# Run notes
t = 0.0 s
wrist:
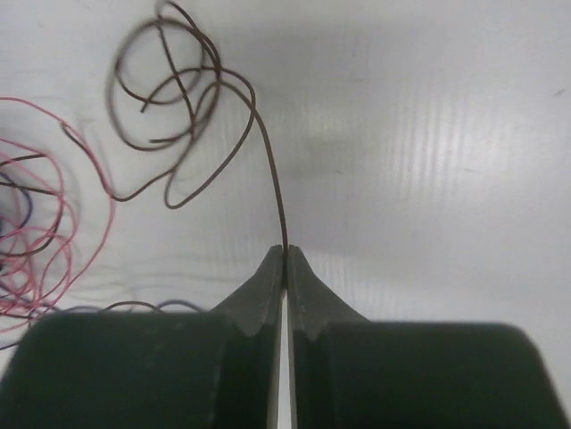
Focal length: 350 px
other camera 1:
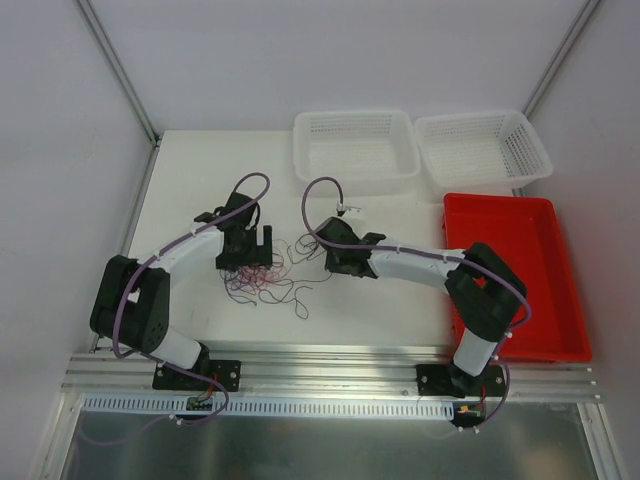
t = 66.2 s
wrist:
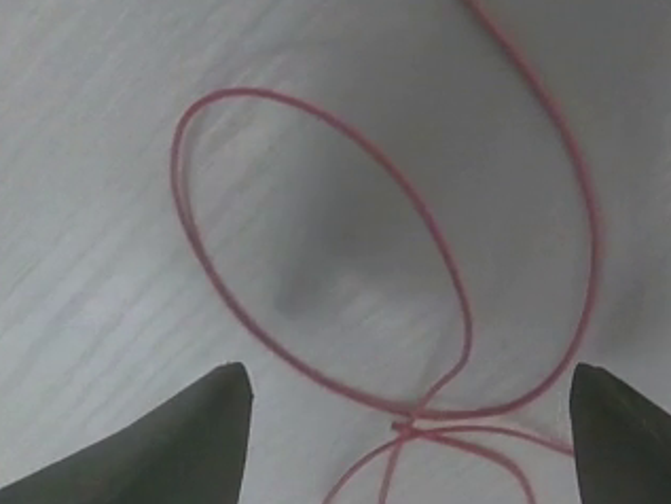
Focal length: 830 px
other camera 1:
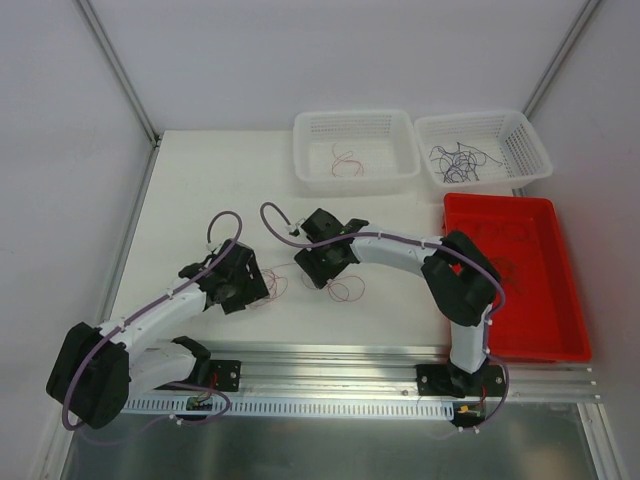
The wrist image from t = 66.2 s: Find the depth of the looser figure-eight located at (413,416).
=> 17.2 centimetres
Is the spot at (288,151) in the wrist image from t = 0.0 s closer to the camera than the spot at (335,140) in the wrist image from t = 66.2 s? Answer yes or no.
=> No
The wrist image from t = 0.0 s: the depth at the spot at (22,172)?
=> 20.8 centimetres
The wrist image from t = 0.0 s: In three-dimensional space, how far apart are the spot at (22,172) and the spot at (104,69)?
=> 8.6 centimetres
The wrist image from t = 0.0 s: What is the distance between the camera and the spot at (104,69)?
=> 18.4 centimetres
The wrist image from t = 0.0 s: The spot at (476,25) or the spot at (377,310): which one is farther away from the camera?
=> The spot at (377,310)
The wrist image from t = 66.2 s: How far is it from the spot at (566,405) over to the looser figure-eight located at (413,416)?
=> 3.2 centimetres
